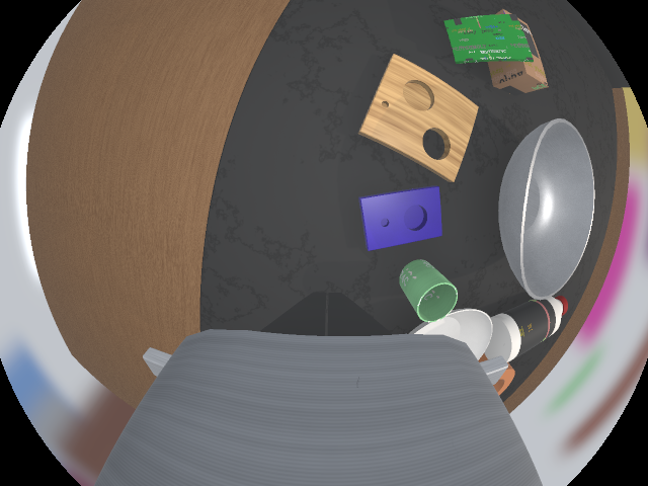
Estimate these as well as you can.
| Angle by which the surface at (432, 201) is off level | 0° |
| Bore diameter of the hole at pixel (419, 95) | 2.5 centimetres |
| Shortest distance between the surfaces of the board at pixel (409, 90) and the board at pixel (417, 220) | 0.9 centimetres |
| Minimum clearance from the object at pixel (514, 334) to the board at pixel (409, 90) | 15.4 centimetres |
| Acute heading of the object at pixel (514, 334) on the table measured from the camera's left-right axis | 8° |
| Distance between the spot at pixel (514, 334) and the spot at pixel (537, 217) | 12.5 centimetres |
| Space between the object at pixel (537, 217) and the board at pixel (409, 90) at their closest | 3.7 centimetres |
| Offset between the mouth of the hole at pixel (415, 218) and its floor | 0.7 centimetres |
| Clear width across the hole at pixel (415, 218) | 1.9 centimetres |
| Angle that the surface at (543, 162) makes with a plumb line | 48° |
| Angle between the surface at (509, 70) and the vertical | 0° |
